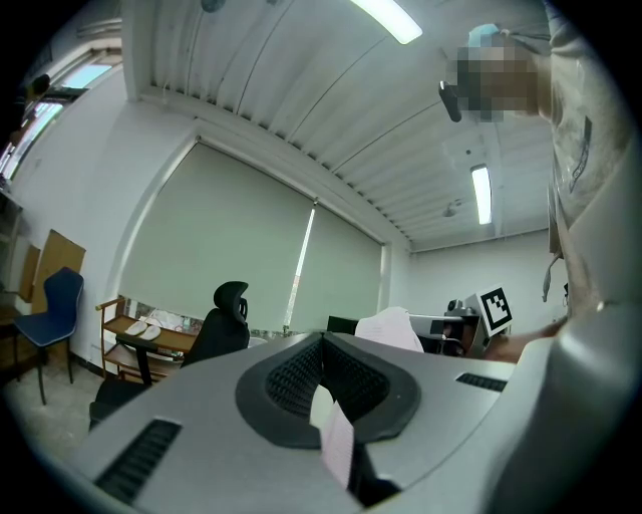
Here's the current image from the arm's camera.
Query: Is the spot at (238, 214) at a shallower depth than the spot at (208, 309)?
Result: No
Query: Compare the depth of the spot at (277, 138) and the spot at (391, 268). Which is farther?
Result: spot at (391, 268)
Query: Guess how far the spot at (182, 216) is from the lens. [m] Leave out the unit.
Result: 1.16
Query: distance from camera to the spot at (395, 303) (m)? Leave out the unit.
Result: 2.69
